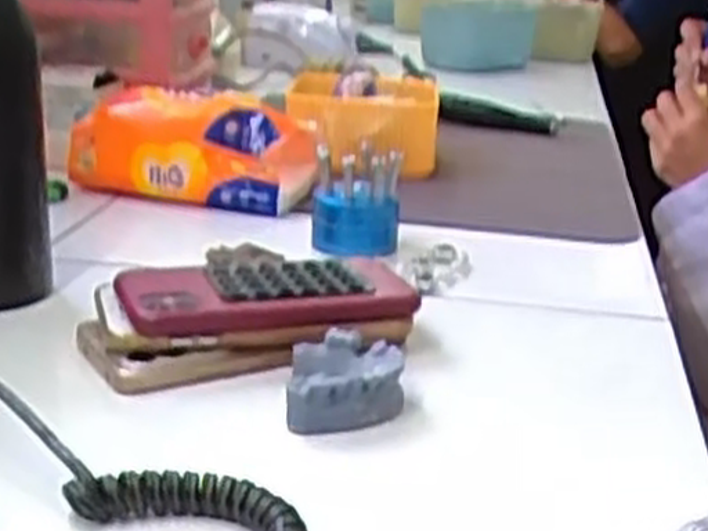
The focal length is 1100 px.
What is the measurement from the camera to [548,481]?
758 millimetres

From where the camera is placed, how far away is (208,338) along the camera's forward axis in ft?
1.76

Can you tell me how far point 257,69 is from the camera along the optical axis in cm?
137.3

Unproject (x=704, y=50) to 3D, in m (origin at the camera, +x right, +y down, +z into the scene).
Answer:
(0.321, -0.197, 1.000)

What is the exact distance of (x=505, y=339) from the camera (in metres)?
0.68

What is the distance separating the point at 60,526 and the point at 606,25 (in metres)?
1.42

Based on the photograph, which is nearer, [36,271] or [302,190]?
[36,271]

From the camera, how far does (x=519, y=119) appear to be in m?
1.13

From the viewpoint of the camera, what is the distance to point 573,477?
75.6 cm

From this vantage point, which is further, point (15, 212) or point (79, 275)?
point (79, 275)

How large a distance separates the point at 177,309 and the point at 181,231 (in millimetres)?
274

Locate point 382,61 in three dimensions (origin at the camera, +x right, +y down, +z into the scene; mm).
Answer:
(39, -273, 1487)

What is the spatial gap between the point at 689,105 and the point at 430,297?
0.41 meters

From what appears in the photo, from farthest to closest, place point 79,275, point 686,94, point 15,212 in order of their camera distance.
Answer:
point 686,94
point 79,275
point 15,212

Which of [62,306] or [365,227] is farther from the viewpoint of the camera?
[365,227]

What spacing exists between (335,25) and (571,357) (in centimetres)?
78.7

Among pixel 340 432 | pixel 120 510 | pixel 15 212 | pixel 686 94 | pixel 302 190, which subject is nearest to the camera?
pixel 120 510

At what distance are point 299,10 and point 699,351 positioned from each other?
0.65 m

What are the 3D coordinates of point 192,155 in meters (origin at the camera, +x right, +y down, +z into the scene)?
(-0.113, -0.077, 0.781)

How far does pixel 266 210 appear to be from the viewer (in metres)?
0.80

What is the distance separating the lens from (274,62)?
1.35 metres

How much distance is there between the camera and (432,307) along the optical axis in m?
0.67

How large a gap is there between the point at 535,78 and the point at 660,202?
53.5 cm
